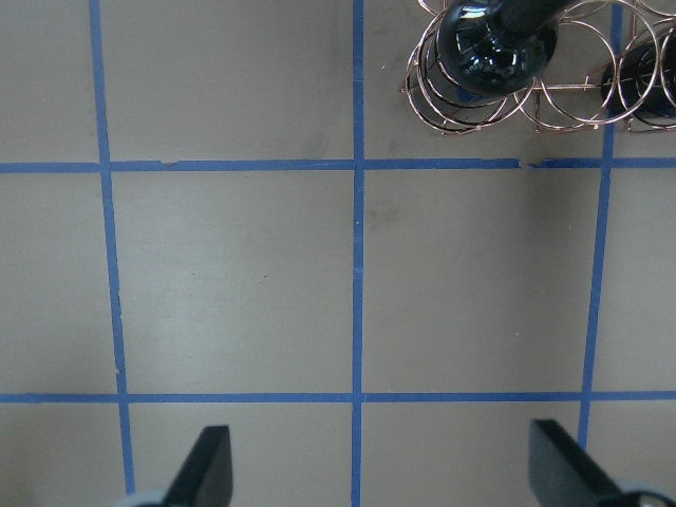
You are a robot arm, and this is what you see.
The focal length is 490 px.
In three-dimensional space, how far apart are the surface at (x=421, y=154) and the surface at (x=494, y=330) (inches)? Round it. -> Approximately 8 inches
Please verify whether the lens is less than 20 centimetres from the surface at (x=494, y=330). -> No
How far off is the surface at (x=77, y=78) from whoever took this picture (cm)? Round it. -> Approximately 46 centimetres
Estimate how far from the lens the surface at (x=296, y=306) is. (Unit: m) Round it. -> Approximately 0.49 metres
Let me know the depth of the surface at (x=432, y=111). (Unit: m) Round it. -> Approximately 0.46 metres
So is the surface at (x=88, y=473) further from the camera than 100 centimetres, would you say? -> No
